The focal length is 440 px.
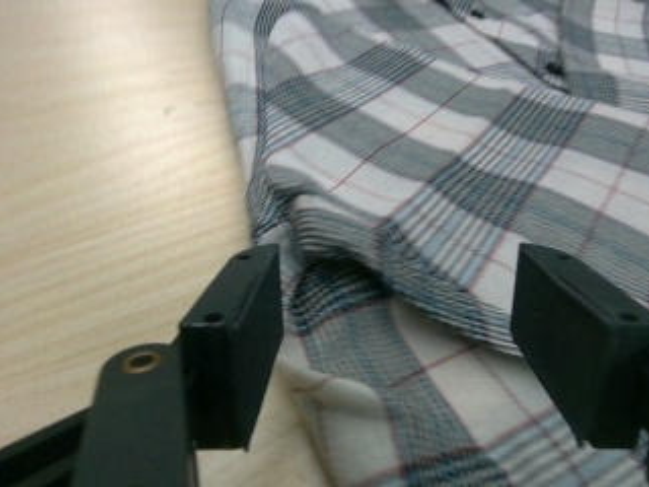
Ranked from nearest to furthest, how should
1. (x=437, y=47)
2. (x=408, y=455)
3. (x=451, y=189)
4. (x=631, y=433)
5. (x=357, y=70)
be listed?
1. (x=631, y=433)
2. (x=408, y=455)
3. (x=451, y=189)
4. (x=357, y=70)
5. (x=437, y=47)

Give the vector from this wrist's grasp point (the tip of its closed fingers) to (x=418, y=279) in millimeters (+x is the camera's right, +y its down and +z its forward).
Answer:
(15, 5, 44)

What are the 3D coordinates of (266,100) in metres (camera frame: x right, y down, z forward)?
(-0.029, -0.074, 0.231)

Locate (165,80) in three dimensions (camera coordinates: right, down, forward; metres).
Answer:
(-0.086, -0.089, 0.247)

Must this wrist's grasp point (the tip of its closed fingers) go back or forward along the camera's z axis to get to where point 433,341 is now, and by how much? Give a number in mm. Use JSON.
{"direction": "forward", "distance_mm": 34}

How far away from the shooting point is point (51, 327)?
0.146 meters

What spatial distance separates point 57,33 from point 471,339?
29.4 centimetres

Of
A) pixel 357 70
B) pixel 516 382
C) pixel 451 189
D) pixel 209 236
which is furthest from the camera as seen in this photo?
pixel 357 70

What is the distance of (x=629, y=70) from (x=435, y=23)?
5.40 inches

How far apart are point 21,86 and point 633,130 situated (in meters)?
0.322

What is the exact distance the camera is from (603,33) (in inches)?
12.45

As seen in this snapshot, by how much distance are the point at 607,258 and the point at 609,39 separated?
0.232 metres

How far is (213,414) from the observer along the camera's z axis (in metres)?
0.073

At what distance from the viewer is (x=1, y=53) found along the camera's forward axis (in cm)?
25.7

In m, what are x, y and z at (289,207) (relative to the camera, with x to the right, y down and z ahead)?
(-0.013, -0.013, 0.170)

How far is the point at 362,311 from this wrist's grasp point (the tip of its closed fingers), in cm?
3.9

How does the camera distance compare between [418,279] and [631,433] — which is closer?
[631,433]

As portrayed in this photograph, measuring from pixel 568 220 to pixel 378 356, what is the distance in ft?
0.357

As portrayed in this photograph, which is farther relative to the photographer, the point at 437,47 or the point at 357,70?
the point at 437,47

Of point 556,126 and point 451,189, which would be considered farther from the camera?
point 556,126

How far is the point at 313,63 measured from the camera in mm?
266

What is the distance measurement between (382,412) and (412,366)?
2.1 centimetres

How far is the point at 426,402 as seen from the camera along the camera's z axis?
13.3cm

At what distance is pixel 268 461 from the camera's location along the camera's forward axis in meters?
0.123

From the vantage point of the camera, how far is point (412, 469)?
11.4 cm

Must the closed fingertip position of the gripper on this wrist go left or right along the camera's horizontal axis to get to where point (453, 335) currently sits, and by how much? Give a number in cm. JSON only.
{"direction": "right", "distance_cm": 2.5}

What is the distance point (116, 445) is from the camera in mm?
52
